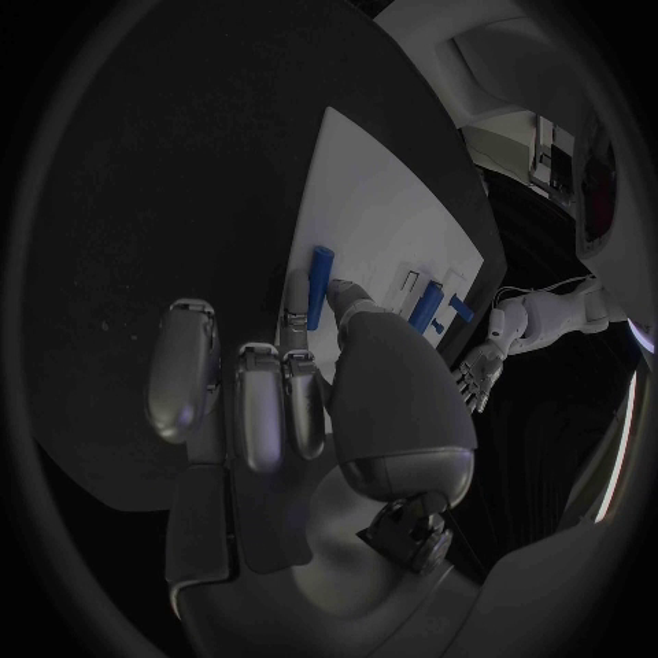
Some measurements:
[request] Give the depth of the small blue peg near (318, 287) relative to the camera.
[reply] Maybe 5.2 in.
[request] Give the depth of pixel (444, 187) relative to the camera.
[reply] Maybe 6.0 in.
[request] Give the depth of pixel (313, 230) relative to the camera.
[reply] Maybe 4.7 in.
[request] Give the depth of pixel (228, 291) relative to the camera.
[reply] Maybe 4.4 in.
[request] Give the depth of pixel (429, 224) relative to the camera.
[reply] Maybe 6.6 in.
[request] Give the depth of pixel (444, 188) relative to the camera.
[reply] Maybe 6.0 in.
